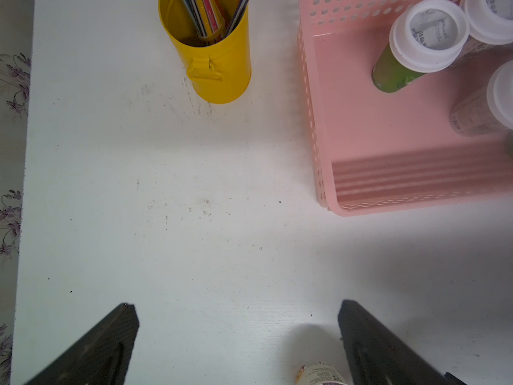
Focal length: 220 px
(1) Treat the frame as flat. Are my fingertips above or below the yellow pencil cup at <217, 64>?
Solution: Below
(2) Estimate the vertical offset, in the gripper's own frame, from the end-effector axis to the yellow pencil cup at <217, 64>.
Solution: Up 9.5cm
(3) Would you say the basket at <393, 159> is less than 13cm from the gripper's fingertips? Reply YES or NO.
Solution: NO
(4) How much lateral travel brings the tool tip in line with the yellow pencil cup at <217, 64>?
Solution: Left 2.2cm
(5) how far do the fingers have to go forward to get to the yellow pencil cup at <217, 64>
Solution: 20.0cm
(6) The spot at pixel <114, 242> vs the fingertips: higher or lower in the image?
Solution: Higher
